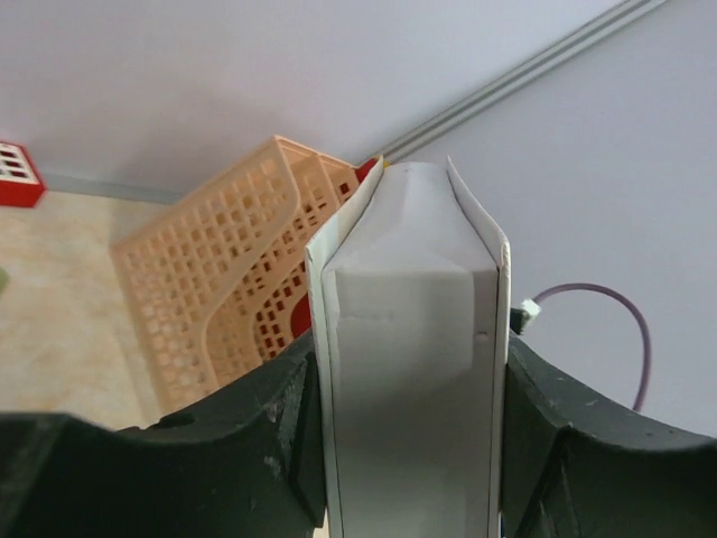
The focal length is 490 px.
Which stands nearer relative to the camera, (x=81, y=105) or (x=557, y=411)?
(x=557, y=411)

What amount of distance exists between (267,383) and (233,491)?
0.03 meters

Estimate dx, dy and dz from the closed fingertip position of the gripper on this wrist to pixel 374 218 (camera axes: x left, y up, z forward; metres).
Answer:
(0.012, 0.032, -0.027)

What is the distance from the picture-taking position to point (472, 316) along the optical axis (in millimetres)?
96

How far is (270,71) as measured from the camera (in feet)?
1.99

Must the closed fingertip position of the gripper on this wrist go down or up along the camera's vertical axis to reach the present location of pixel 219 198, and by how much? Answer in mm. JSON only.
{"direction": "up", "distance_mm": 97}

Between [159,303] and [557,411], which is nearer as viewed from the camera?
[557,411]

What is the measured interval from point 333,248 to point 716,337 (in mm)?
831

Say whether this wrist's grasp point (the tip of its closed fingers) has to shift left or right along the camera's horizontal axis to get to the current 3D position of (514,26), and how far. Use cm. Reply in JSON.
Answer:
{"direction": "right", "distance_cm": 22.2}

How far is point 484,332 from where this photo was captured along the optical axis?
3.83 inches

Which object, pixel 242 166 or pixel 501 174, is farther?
pixel 501 174

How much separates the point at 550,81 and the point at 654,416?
597 mm

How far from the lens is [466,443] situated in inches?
4.20

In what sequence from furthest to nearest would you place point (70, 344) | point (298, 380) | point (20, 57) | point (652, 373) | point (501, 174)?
point (501, 174), point (652, 373), point (70, 344), point (20, 57), point (298, 380)

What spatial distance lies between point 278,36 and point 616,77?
0.57m

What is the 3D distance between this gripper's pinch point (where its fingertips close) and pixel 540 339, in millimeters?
756

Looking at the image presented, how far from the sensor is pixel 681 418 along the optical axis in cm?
72.5

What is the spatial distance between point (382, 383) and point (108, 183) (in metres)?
0.69

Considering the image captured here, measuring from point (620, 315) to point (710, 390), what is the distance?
17.7 cm

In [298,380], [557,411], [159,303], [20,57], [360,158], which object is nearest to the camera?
[557,411]

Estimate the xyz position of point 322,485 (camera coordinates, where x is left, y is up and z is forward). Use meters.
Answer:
(0.008, -0.051, 0.115)

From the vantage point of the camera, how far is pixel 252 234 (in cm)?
53.6

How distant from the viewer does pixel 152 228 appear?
60.3 centimetres

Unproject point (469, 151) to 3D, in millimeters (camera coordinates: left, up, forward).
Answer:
(-209, 219, 887)

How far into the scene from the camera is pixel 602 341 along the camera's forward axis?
781 millimetres

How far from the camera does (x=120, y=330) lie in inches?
23.49

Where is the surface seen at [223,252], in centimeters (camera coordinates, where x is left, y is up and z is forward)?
(14.8, 1.8, 55.5)
